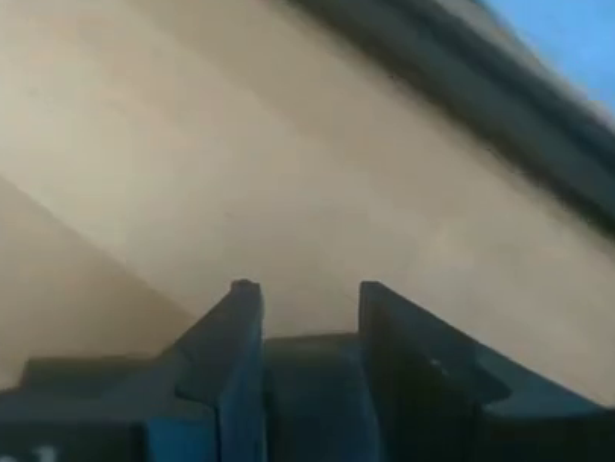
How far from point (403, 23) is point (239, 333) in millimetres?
117

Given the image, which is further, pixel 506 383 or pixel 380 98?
pixel 380 98

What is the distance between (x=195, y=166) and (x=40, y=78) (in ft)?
0.185

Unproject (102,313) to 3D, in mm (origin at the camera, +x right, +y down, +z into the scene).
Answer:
(-64, 26, 150)

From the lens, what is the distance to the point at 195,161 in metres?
0.154

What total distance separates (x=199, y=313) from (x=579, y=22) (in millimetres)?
160

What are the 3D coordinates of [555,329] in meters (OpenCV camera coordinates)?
(0.081, 0.032, 0.168)

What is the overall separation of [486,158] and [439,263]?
3.8 centimetres

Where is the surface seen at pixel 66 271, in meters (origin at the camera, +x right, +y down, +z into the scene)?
(-0.076, 0.013, 0.149)

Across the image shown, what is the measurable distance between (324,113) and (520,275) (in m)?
0.083

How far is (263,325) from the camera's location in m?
0.081

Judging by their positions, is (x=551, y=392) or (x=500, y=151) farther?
(x=500, y=151)

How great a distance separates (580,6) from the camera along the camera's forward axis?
172mm

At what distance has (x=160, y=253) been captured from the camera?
0.152 m

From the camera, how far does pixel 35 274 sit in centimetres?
14.7

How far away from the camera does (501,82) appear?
15.4cm

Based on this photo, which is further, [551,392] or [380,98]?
[380,98]

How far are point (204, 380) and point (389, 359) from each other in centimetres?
3.5

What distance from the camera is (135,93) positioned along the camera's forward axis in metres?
0.152

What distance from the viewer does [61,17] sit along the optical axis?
0.492ft

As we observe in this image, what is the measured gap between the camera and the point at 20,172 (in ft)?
0.483
